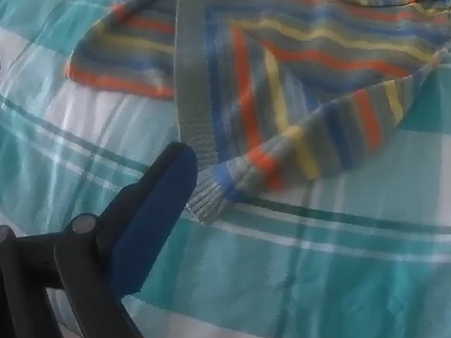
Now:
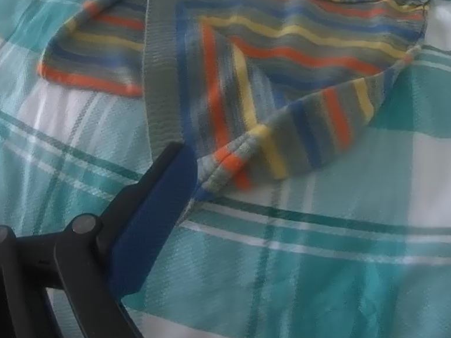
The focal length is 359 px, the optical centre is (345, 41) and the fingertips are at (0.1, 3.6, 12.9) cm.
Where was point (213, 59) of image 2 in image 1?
[244, 62]
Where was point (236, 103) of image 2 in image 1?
[268, 106]
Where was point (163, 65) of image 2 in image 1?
[194, 67]
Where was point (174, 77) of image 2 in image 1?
[205, 80]
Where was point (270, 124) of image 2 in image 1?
[303, 126]
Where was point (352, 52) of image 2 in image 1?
[380, 55]
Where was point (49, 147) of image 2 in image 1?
[77, 148]
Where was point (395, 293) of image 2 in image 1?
[422, 291]
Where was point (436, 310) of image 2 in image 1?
out of view
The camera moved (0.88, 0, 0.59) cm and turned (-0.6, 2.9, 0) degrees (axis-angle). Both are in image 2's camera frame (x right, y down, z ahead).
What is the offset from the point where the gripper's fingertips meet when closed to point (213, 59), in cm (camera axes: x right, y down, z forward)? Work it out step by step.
In image 1: (244, 62)
Lens distortion: too large to triangulate
Depth by eye: about 26.5 cm
Right of the camera: about -10.3 cm
Down from the camera: about 1.4 cm
From the fingertips = (right, down, depth) - fingertips = (-10.3, 1.4, 26.5) - (0.1, 3.6, 12.9) = (-10.4, -2.2, 13.6) cm
Is that point where the fingertips would close? no
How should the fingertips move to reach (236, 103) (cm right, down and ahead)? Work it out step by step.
In image 1: (268, 106)
Lens distortion: too large to triangulate
Depth by eye: about 25.2 cm
Right of the camera: about -8.0 cm
Down from the camera: about 4.5 cm
From the fingertips = (right, down, depth) - fingertips = (-8.0, 4.5, 25.2) - (0.1, 3.6, 12.9) = (-8.1, 0.9, 12.3) cm
Is that point where the fingertips would close? no
